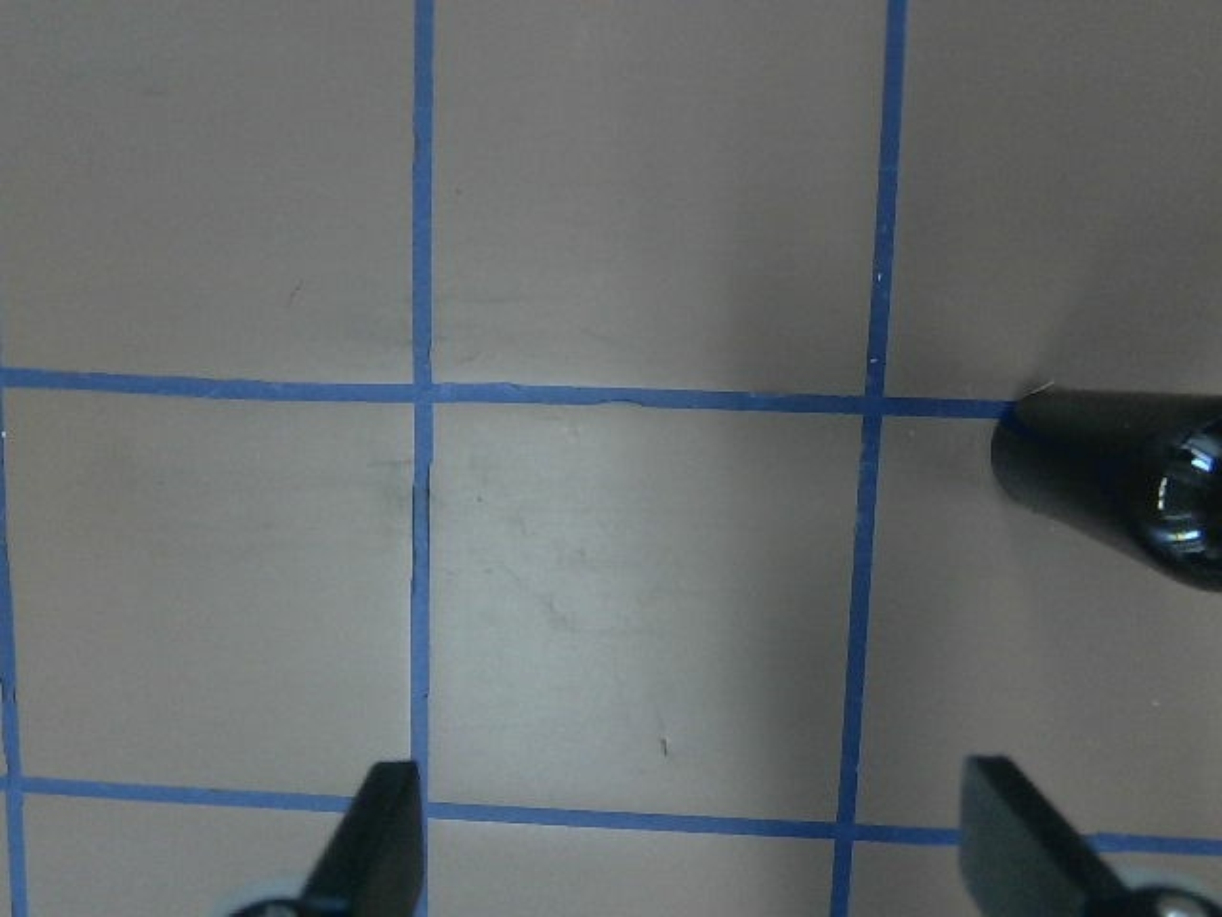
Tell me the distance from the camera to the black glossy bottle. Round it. ~13 inches
